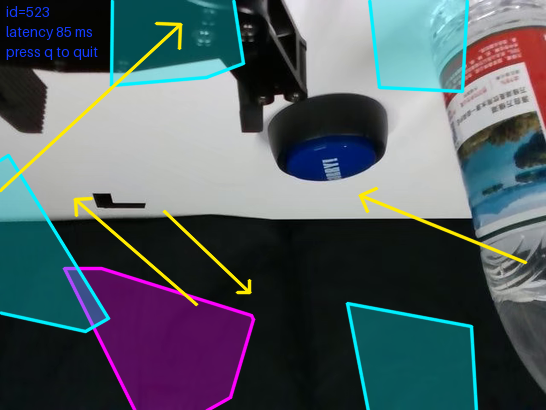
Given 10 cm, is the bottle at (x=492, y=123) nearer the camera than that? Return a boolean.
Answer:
False
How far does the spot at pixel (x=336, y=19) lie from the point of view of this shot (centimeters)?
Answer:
I'd estimate 27.6 cm.
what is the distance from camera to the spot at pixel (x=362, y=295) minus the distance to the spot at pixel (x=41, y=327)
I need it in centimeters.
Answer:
The spot at pixel (x=362, y=295) is 9.9 cm farther back.
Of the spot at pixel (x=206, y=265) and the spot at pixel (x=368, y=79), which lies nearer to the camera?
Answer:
It's the spot at pixel (x=368, y=79).
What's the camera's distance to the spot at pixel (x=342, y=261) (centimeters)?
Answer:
About 60.5 cm.
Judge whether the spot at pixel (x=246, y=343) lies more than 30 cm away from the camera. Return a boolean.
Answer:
True
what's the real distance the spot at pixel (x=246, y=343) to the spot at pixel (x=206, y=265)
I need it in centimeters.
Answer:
Somewhere around 9.1 cm.
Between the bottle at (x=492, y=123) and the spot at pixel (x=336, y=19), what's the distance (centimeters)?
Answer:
Somewhere around 10.0 cm.
